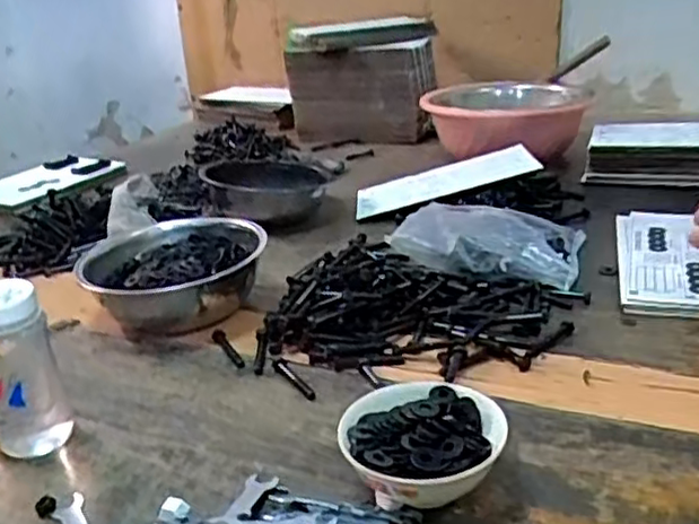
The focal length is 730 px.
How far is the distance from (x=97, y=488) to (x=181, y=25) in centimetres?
214.2

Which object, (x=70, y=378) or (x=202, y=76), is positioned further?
(x=202, y=76)

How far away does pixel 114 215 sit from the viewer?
1.242 m

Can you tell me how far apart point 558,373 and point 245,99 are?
1706 millimetres

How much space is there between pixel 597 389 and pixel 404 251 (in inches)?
16.27

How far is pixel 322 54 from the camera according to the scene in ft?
6.298

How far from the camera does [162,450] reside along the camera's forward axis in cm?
71.9

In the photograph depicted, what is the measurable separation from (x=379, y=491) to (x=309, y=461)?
108 millimetres

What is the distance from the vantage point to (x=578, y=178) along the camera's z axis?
142.0 cm

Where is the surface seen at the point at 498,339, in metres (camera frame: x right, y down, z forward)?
(0.175, 0.091, 0.859)

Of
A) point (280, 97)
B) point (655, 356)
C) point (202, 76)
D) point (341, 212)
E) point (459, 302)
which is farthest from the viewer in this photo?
point (202, 76)

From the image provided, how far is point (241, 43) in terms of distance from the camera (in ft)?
8.196

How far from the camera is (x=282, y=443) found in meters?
0.711

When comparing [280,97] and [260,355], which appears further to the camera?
[280,97]

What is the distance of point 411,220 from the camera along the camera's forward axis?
112.2 cm

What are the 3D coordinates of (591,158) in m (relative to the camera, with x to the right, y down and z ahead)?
(0.476, -0.204, 1.444)

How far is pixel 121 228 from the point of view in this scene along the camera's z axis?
3.955 ft

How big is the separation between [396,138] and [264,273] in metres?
0.889

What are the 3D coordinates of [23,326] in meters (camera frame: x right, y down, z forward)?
(-0.303, 0.060, 0.680)

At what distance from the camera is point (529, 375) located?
31.70 inches

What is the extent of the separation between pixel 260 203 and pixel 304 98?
80.4 centimetres

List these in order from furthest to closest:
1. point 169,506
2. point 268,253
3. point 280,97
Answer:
point 280,97 > point 268,253 > point 169,506

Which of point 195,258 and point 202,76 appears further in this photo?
point 202,76
